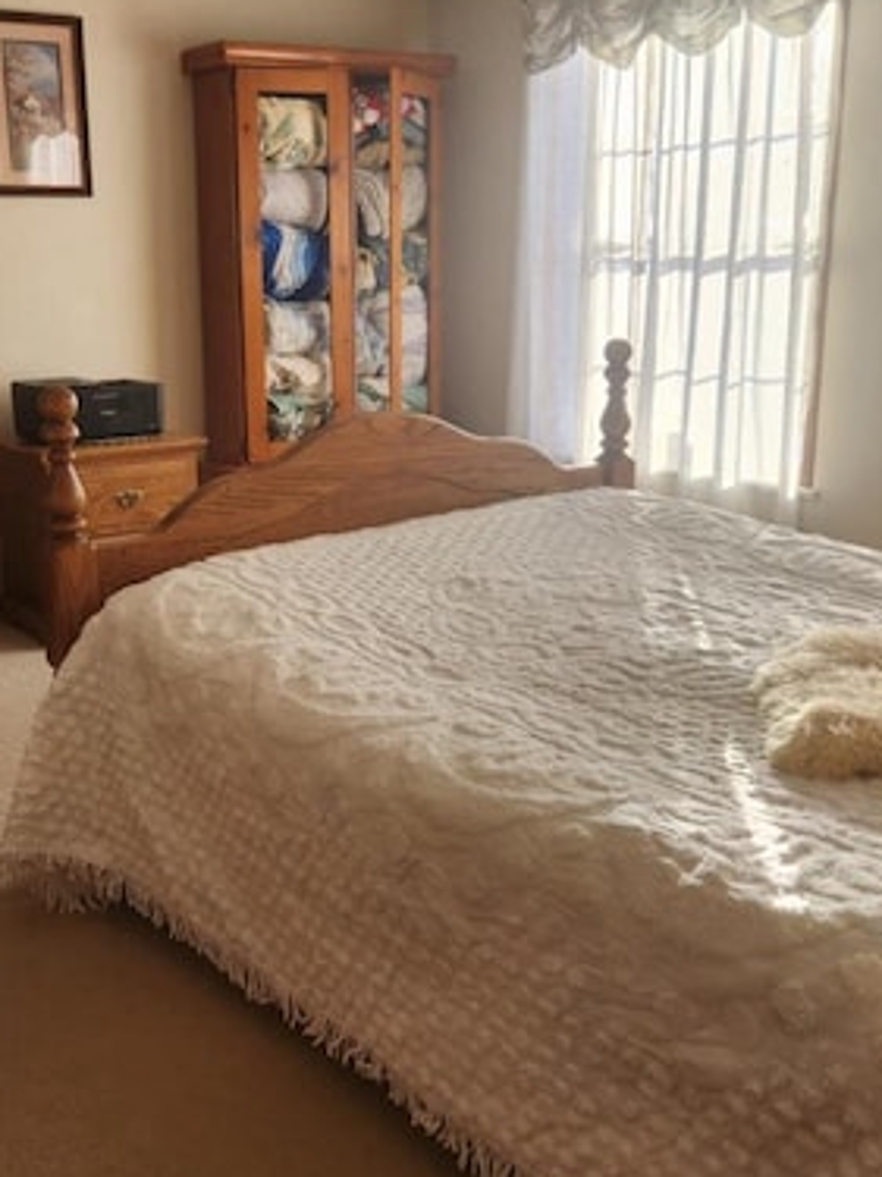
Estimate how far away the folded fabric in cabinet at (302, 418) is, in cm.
463.3
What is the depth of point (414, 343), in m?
4.836
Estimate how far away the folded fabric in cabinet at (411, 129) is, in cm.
468.0
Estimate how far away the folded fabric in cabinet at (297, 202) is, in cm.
447.7
